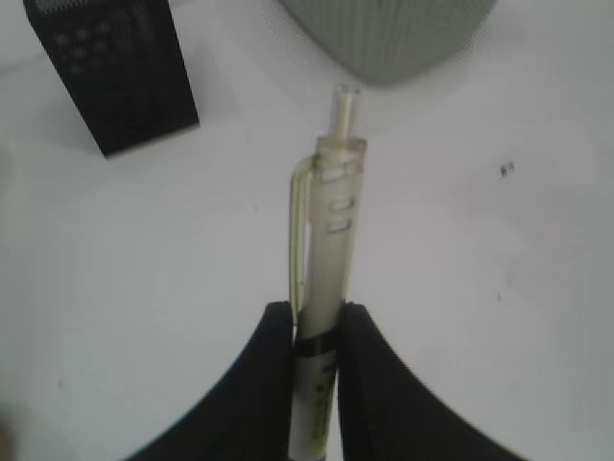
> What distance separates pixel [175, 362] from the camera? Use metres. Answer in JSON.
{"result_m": 0.271}
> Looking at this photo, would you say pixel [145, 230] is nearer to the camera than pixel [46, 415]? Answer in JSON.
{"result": false}
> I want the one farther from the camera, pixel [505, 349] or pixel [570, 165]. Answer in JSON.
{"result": "pixel [570, 165]"}
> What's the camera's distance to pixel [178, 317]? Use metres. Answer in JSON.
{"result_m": 0.285}
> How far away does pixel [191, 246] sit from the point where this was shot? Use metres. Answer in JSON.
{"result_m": 0.308}
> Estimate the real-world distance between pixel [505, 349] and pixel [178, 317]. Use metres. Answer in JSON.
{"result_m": 0.195}
